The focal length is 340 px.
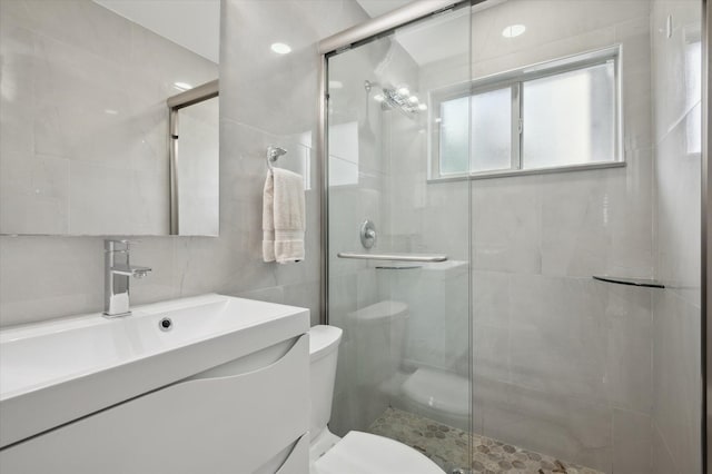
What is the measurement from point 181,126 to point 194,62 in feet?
0.70

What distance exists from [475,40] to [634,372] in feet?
6.27

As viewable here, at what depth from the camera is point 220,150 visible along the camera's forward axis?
3.91 feet

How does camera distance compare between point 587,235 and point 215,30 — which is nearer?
point 215,30

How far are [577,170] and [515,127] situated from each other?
441 mm

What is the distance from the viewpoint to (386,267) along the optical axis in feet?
4.95

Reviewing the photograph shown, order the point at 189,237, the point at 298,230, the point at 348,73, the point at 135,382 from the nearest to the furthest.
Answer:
1. the point at 135,382
2. the point at 189,237
3. the point at 298,230
4. the point at 348,73

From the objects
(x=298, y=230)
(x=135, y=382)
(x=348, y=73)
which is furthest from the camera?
(x=348, y=73)

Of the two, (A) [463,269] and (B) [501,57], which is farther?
(B) [501,57]

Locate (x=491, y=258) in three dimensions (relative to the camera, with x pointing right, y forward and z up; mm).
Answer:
(756, 1879, -121)

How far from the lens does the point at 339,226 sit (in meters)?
1.64

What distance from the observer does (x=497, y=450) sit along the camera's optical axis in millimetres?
1782

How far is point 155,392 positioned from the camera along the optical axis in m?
0.55

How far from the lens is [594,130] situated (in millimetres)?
1717

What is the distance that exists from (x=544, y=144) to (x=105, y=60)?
195 centimetres

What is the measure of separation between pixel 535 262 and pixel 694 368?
0.84 metres

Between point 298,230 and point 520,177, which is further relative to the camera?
point 520,177

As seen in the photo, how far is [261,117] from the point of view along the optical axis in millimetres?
1346

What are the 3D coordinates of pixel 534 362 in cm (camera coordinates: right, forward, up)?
(94, 177, -66)

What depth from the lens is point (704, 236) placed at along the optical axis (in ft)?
2.93

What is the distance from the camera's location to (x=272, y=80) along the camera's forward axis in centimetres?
140

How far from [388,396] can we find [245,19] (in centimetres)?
167

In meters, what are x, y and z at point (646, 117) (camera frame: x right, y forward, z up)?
(1.31, 1.52, 0.54)
